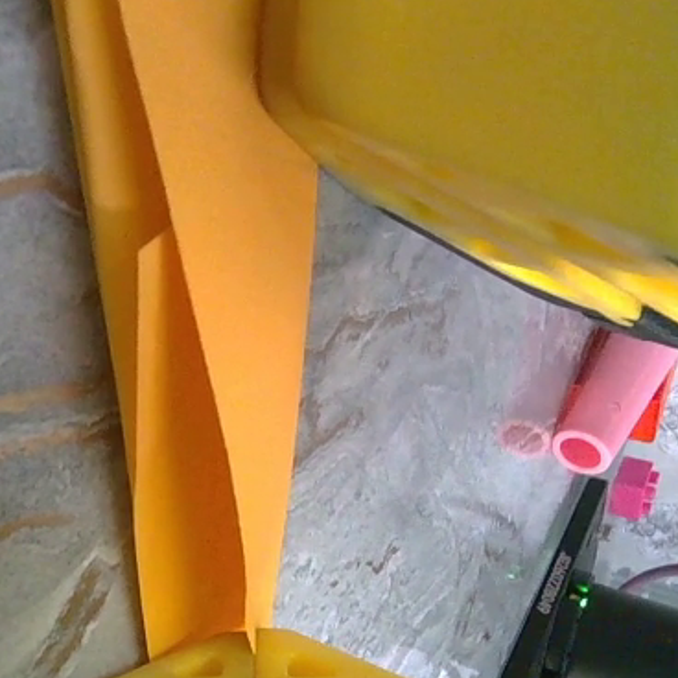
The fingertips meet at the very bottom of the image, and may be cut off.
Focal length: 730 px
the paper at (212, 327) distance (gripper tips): 4.7cm.
